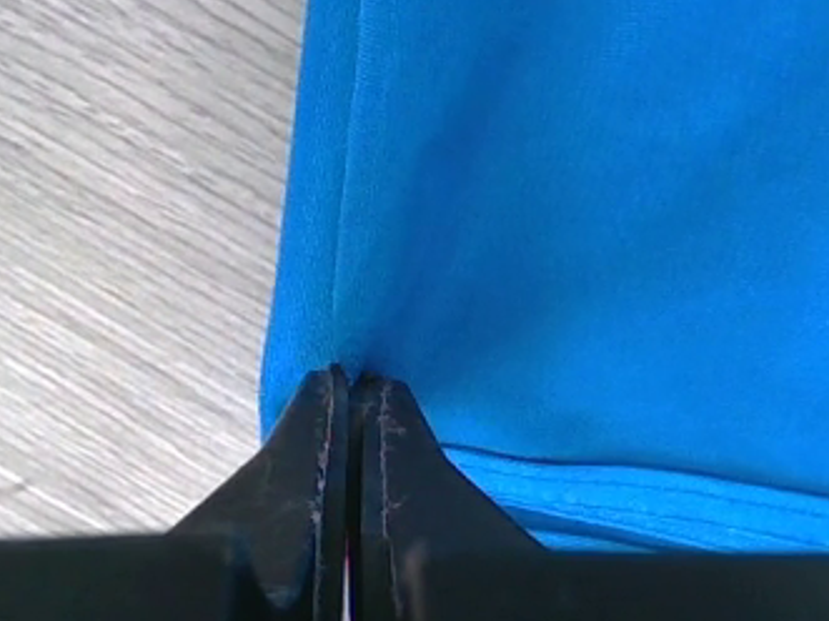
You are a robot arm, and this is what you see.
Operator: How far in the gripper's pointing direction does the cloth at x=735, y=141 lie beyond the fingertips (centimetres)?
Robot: 2.4 cm
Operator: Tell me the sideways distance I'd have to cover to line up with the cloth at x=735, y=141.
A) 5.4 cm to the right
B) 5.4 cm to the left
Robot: A
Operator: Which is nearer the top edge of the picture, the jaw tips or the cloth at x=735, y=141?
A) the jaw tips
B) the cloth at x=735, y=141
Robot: B
